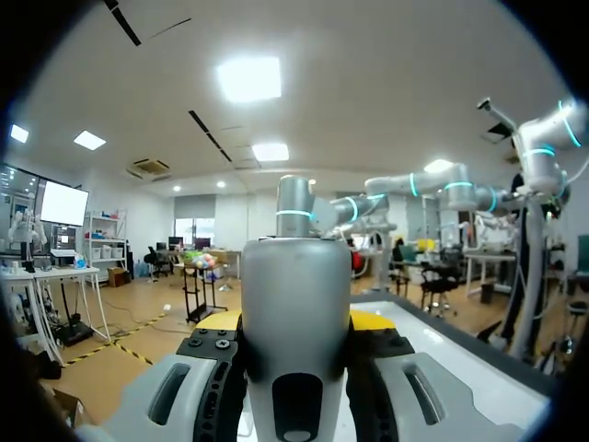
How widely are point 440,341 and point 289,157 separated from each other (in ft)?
12.161

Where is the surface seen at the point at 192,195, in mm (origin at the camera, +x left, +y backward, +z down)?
(3304, -5367, -998)

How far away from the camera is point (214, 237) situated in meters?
5.312

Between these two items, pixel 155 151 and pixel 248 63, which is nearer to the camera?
pixel 248 63

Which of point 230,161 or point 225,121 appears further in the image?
point 230,161

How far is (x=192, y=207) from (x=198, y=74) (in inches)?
186.60

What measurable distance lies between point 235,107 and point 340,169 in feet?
9.243

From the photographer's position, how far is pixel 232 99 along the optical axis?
1.743 m

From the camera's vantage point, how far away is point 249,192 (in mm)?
5405

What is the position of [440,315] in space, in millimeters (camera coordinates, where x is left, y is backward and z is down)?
(-1837, -1855, 1140)

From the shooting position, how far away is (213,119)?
2124 millimetres

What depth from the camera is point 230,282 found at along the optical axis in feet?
15.348

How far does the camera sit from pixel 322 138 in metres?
2.900

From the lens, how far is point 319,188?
5.346 meters

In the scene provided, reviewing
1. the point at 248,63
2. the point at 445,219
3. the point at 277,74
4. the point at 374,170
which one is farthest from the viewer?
the point at 445,219

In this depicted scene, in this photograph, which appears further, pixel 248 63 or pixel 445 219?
pixel 445 219

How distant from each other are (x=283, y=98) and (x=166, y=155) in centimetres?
250.0

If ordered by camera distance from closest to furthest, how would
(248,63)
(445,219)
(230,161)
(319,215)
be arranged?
(319,215)
(248,63)
(230,161)
(445,219)

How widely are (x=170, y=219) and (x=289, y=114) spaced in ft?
17.471

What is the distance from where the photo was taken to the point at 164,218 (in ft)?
16.813

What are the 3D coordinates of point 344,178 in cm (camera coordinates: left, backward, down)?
(-110.7, -456.0, -120.9)

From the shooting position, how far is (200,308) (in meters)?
2.269

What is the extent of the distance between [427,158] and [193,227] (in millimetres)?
6382
